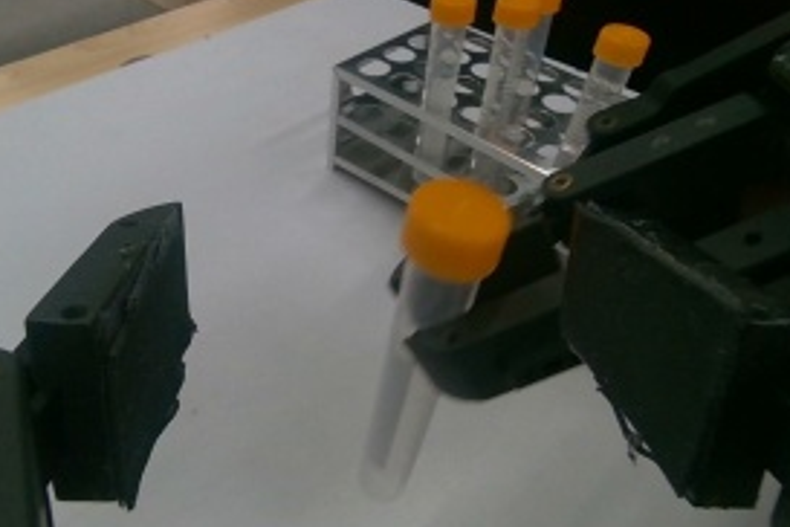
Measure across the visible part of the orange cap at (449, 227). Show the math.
Real span ≈ 2.1 cm
Edge pixels: (406, 213), (502, 245)
Span in the image = √((502 − 406)² + (245 − 213)²) = 101 px
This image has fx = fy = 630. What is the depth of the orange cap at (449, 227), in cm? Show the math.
Distance = focal length × real span / span in the image = 630 × 2.1 / 101 = 13.1 cm
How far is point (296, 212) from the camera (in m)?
0.374
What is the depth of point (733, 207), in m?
0.160
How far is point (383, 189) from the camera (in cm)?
39.1
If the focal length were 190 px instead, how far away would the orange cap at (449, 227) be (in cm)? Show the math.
Distance = focal length × real span / span in the image = 190 × 2.1 / 101 = 4.0 cm
